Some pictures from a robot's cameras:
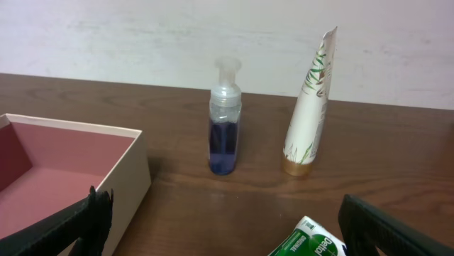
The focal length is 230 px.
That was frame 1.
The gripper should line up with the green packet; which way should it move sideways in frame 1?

right

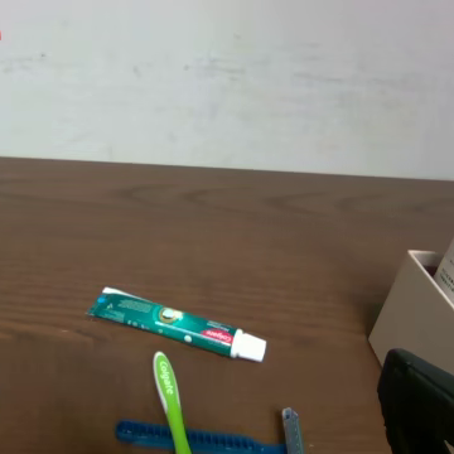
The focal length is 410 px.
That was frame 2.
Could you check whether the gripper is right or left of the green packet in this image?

right

